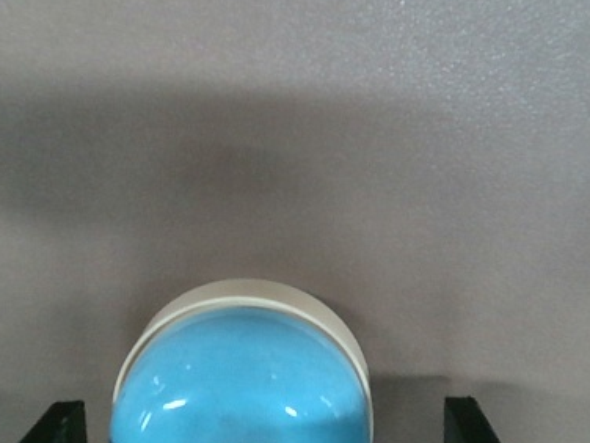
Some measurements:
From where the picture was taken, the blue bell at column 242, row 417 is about 12.2 centimeters away.
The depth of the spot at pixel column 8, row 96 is 14.4 centimeters.
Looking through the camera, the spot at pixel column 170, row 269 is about 15.3 centimeters away.
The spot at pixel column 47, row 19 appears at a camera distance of 14.1 centimeters.
